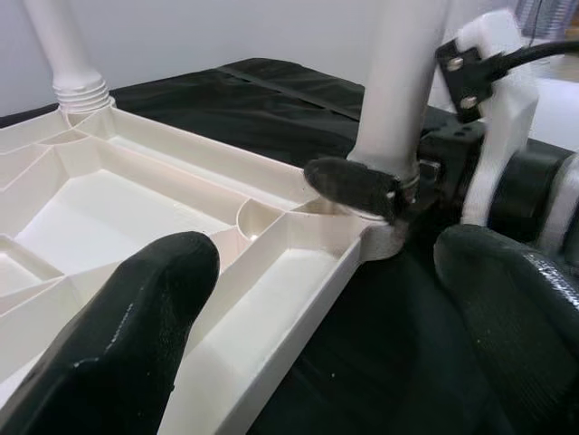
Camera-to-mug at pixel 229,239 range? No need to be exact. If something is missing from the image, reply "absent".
absent

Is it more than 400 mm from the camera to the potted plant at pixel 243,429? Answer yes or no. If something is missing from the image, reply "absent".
absent

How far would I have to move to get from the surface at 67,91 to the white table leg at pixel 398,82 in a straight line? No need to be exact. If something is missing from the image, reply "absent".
about 346 mm

